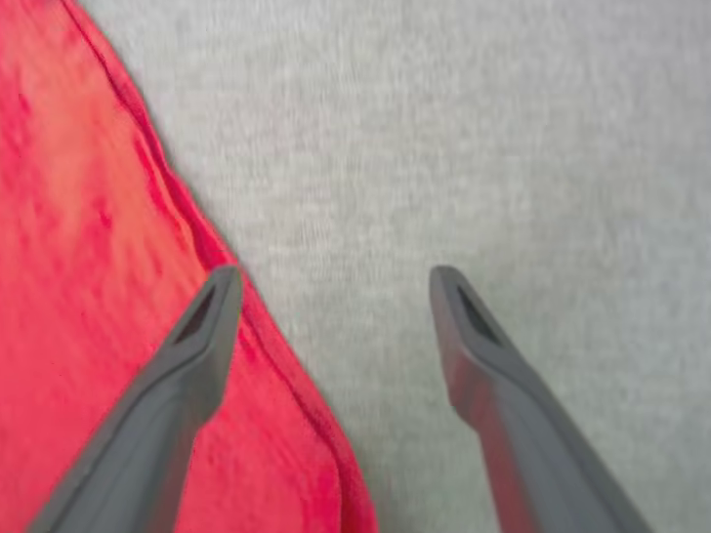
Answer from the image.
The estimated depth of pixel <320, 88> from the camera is 159 millimeters.
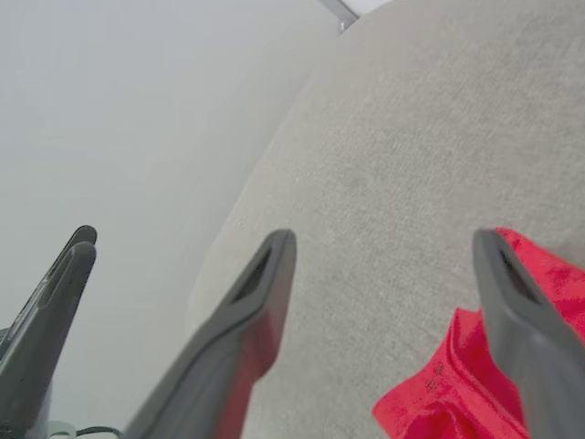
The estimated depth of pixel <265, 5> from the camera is 910 millimeters.
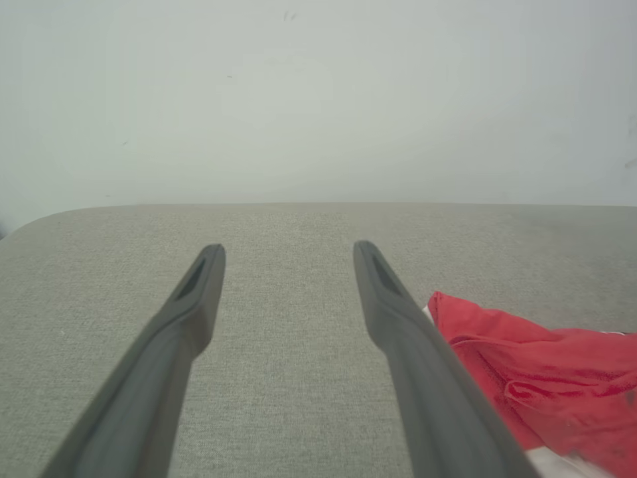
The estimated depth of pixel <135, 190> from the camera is 655 millimeters.
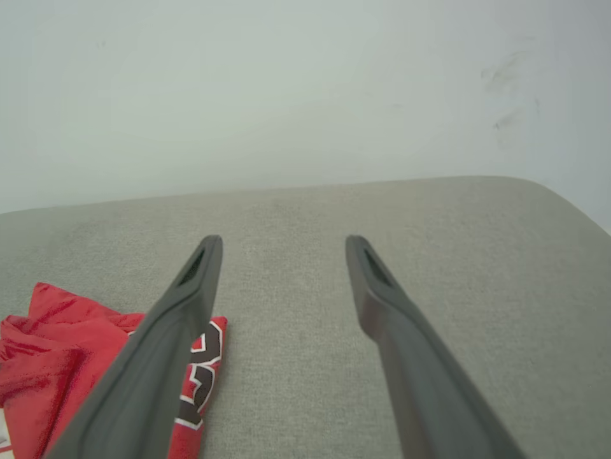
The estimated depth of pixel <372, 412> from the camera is 223 millimeters.
